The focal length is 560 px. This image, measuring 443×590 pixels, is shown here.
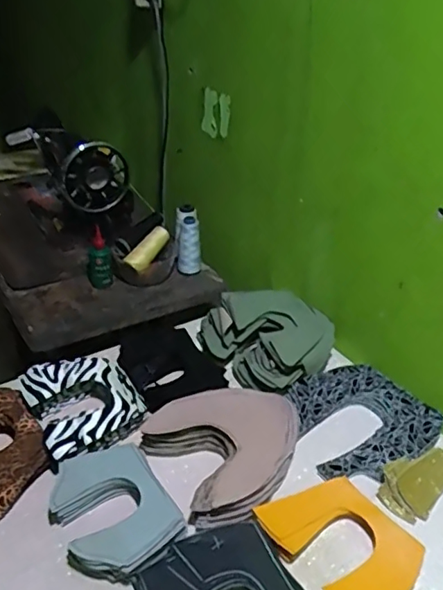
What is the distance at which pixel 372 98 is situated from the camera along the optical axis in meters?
0.687

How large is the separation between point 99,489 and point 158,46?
2.581 feet

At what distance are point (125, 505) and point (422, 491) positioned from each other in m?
0.356

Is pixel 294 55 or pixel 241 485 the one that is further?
pixel 294 55

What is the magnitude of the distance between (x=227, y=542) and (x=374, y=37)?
60.3 cm

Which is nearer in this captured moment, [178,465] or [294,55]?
[178,465]

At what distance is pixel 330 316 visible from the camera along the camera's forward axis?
35.58 inches

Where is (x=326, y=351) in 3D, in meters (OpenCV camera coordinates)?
(0.158, 0.085, 0.836)

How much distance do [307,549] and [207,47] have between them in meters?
0.808

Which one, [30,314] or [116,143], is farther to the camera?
[116,143]

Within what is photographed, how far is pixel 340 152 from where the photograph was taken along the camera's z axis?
0.772 meters

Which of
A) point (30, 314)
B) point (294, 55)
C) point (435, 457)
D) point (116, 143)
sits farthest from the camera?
point (116, 143)

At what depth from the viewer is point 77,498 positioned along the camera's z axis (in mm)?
625

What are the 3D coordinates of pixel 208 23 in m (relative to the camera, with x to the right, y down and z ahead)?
(-0.023, -0.460, 0.957)

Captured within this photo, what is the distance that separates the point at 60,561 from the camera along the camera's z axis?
59.0cm

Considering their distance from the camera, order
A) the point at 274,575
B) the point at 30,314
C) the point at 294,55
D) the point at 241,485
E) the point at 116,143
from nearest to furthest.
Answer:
the point at 274,575 → the point at 241,485 → the point at 294,55 → the point at 30,314 → the point at 116,143

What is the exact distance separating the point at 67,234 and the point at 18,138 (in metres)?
0.265

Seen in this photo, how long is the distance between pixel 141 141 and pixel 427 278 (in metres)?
0.711

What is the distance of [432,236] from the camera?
689 millimetres

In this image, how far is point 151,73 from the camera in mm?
1106

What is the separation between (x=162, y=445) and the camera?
701 millimetres

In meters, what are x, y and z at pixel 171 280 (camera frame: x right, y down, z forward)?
(-0.096, -0.029, 1.075)

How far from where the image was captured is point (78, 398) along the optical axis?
779mm
